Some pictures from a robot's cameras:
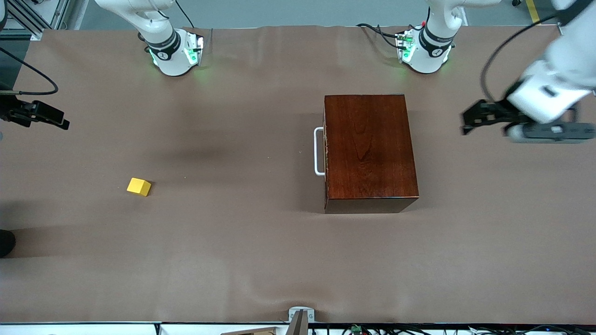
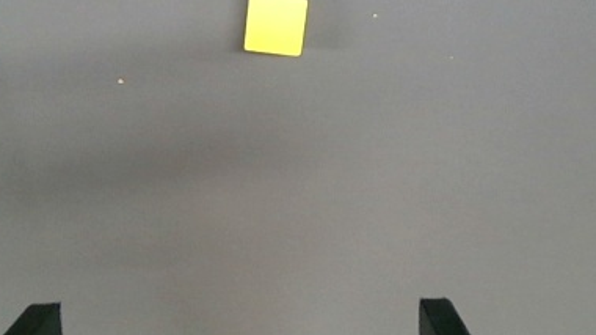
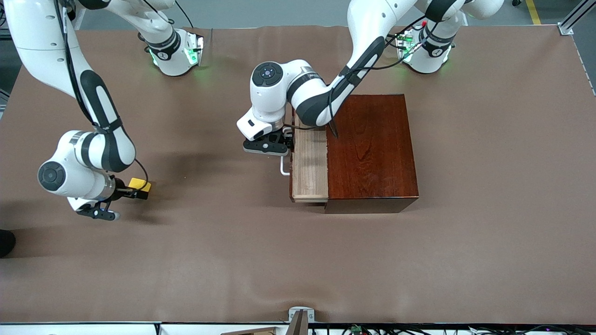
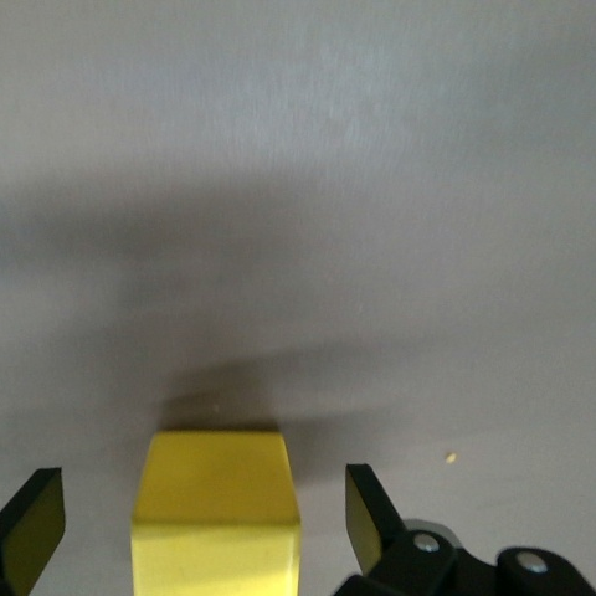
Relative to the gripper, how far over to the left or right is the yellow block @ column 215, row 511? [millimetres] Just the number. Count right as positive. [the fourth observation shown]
+4
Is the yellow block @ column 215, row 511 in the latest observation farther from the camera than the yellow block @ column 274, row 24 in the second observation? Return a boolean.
False
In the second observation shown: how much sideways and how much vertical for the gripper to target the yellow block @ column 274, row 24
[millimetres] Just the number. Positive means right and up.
(+9, +74)
